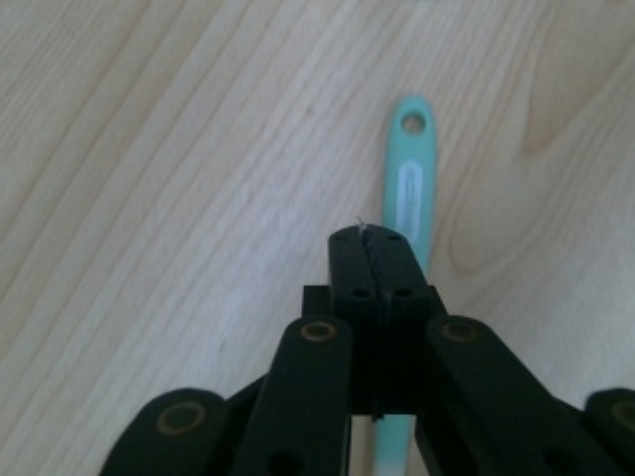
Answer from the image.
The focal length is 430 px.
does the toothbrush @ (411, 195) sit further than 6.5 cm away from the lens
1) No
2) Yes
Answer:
2) Yes
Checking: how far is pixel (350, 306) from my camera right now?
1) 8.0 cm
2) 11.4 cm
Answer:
1) 8.0 cm
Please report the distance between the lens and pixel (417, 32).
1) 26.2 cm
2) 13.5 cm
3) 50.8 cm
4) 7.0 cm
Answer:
2) 13.5 cm
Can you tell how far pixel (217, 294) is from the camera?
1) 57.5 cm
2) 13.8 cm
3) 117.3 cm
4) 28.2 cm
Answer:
2) 13.8 cm
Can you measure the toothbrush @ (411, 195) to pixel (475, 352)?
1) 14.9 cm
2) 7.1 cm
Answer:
2) 7.1 cm
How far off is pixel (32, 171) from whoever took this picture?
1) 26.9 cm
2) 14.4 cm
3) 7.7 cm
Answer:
2) 14.4 cm
